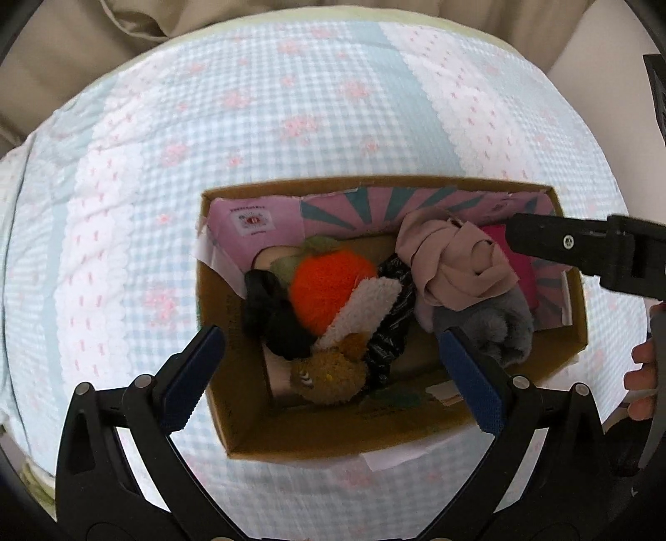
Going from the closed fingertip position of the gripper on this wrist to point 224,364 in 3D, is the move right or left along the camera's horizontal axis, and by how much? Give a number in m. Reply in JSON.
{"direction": "left", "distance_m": 0.066}

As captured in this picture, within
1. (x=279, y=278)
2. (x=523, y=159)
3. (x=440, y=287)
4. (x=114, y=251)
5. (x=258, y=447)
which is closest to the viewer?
(x=258, y=447)

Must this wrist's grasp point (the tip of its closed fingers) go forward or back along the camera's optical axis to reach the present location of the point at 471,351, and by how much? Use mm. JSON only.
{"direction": "back", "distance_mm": 46}

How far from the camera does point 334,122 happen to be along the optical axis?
0.28 m

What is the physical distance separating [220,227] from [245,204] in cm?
2.3

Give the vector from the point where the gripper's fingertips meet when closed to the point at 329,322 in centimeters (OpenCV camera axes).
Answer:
(-0.1, 1.1, 4.1)

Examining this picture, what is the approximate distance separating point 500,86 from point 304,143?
42.5 cm

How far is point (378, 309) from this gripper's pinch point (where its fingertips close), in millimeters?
53

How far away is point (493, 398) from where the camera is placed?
0.201ft

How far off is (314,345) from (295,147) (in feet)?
0.70

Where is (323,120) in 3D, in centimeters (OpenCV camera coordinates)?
(-1.1, -16.7, 28.5)

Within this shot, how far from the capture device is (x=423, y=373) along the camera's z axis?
0.21 metres

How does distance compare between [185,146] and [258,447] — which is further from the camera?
[185,146]

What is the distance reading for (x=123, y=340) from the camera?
0.664ft

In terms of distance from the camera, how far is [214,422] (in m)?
0.11

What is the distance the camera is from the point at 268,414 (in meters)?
0.18

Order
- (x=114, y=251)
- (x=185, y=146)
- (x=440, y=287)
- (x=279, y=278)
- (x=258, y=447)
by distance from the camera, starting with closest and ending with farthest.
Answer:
(x=258, y=447) < (x=440, y=287) < (x=279, y=278) < (x=114, y=251) < (x=185, y=146)

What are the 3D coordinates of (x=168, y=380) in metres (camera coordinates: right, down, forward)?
(-0.055, 0.042, 0.066)

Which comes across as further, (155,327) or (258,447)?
(155,327)

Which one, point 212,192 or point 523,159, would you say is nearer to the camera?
point 212,192

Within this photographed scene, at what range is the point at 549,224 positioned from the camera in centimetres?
7.6

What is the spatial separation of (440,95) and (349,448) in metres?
0.44

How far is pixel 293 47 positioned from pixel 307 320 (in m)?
0.43

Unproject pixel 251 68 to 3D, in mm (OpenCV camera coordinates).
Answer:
(-126, -294, 308)

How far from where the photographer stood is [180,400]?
67mm

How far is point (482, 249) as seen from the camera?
6.59 inches

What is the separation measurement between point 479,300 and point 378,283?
0.237 feet
